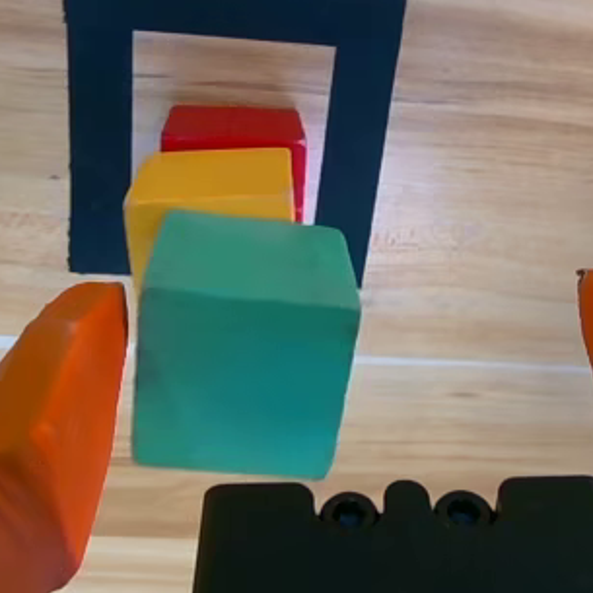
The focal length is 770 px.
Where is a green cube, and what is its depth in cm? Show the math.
Pixel: (251, 304)
Edge pixels: (138, 335), (353, 356)
Size in the image = sqrt((353 - 138)^2 + (356 - 335)^2) = 216 px
True size ≈ 3.9 cm
Depth = focal length * true size / size in the image = 770 * 3.9 / 216 = 13.9 cm
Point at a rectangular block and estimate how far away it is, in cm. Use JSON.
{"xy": [195, 129], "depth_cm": 21.7}
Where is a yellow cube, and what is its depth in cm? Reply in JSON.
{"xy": [242, 183], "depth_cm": 18.1}
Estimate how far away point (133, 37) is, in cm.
23.3
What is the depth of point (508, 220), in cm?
26.7
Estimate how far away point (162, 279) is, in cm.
13.8
